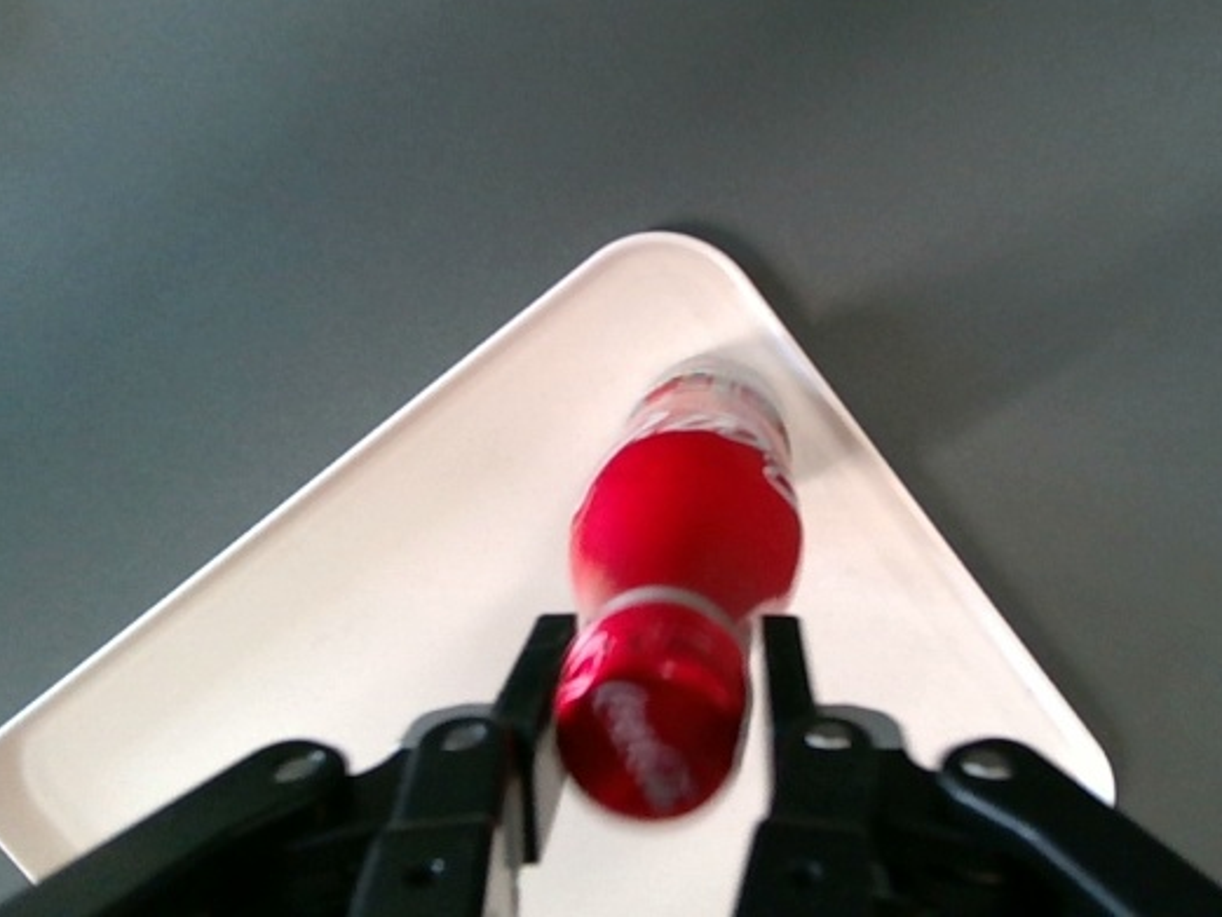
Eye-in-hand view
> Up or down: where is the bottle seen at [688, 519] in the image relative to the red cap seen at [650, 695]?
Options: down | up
up
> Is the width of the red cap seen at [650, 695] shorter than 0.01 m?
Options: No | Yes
No
